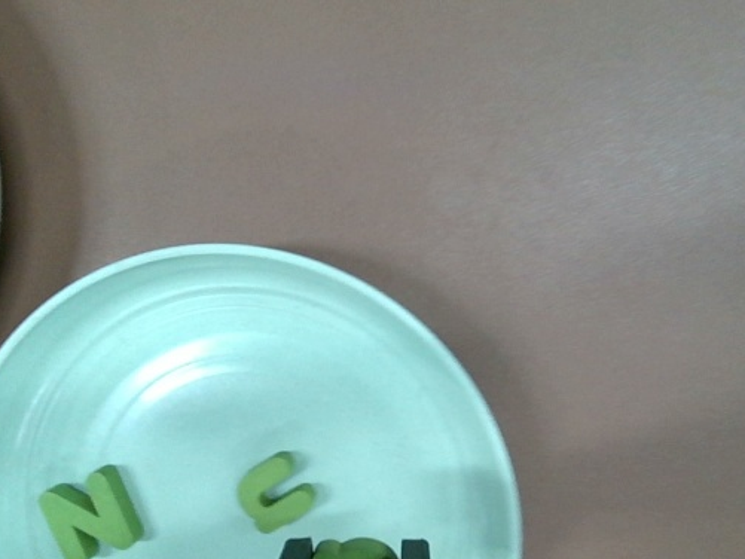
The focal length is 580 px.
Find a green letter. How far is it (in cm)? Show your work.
Position in the image: (82, 519)
Edges: (52, 534), (129, 500)
Size in the image = sqrt((129 - 52)^2 + (534 - 500)^2) = 84 px
True size ≈ 3.2 cm
Distance = focal length * true size / size in the image = 580 * 3.2 / 84 = 22.1 cm
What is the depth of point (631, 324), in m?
0.21
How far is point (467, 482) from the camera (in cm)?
20.2
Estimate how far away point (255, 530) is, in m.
0.22
